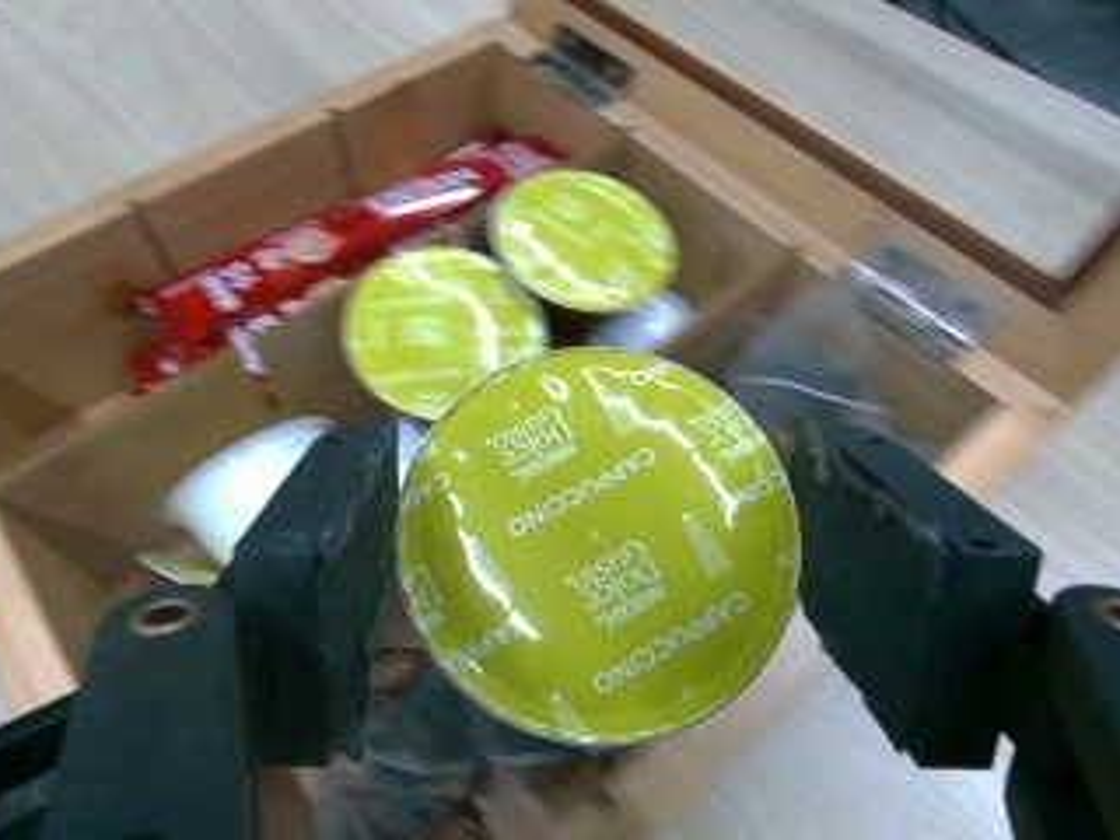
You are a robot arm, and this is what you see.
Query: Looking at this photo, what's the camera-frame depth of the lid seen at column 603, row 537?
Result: About 8.3 cm.
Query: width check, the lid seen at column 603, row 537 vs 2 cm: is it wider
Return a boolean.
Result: True
